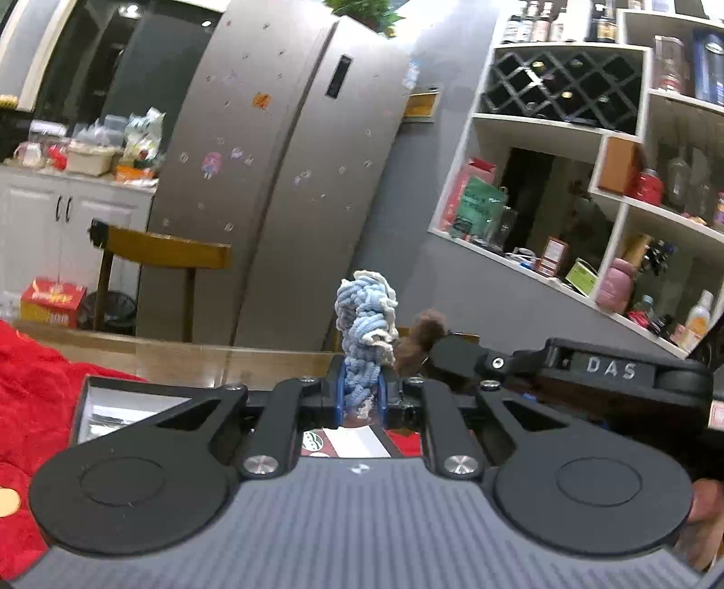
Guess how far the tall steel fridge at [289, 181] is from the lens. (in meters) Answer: 1.266m
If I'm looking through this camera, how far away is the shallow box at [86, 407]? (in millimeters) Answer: 227mm
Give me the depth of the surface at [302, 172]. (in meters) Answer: 1.280m
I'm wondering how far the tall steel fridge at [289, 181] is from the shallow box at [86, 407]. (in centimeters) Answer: 116.3cm
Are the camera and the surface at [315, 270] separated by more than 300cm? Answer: No
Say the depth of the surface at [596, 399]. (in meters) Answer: 0.101m
